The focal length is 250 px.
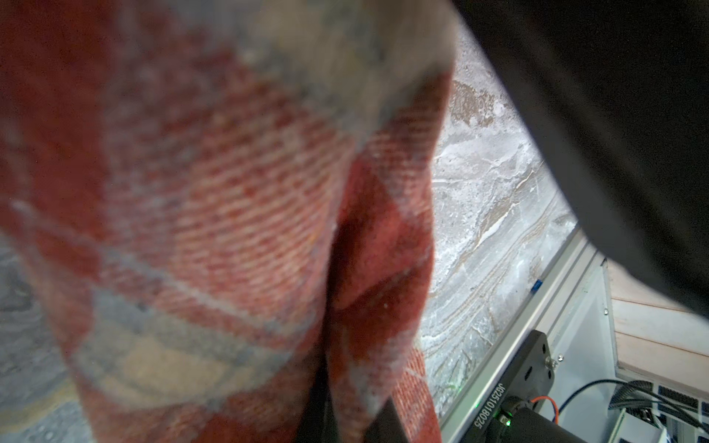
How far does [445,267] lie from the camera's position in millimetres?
179

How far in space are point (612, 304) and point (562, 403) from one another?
0.200m

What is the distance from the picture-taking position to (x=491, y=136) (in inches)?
7.98

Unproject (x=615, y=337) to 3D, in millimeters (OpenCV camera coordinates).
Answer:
(460, 181, 427)

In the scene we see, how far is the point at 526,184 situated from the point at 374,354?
245 mm

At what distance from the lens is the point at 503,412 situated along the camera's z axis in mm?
218

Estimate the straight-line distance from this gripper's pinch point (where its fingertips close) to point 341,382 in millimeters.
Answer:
28

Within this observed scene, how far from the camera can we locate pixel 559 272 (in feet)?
0.946

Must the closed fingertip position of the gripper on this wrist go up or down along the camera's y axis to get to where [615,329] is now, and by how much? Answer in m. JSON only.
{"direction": "down", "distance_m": 0.117}

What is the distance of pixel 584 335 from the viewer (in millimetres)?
340

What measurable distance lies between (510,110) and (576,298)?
25.7 centimetres

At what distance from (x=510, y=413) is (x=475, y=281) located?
11.8cm

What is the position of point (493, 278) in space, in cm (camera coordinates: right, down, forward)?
(12.6, 4.4, 21.6)

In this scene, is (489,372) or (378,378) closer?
(378,378)

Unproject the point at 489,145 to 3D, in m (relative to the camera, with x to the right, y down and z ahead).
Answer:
(0.114, -0.060, 0.201)

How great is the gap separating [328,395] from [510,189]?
8.96 inches

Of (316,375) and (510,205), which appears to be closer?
(316,375)

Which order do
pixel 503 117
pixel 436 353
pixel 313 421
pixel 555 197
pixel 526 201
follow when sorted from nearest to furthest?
1. pixel 313 421
2. pixel 436 353
3. pixel 503 117
4. pixel 526 201
5. pixel 555 197

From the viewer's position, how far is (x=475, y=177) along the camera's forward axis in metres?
0.194

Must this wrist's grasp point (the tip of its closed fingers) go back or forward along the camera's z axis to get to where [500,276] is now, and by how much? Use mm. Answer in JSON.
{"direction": "forward", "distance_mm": 127}

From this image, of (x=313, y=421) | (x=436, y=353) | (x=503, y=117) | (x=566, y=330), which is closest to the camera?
(x=313, y=421)

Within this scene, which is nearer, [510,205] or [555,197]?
[510,205]

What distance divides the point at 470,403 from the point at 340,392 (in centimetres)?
20.3

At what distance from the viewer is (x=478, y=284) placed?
20.4cm

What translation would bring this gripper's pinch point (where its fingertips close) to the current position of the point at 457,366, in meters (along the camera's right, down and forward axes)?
(0.086, 0.055, 0.102)

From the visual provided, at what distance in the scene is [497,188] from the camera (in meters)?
0.212

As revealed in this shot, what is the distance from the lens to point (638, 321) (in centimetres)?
39.4
